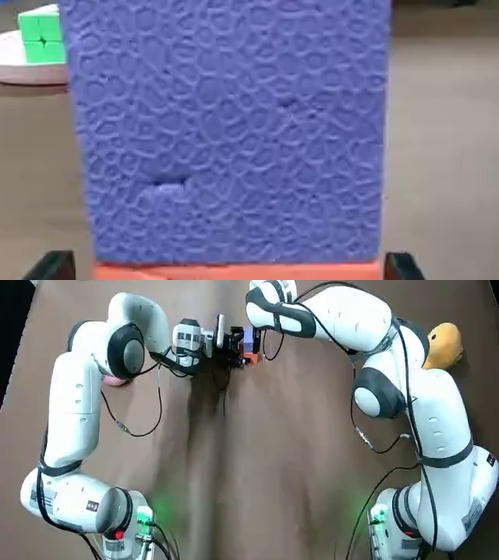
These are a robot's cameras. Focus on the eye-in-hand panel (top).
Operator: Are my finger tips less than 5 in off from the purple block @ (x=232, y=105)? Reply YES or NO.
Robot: YES
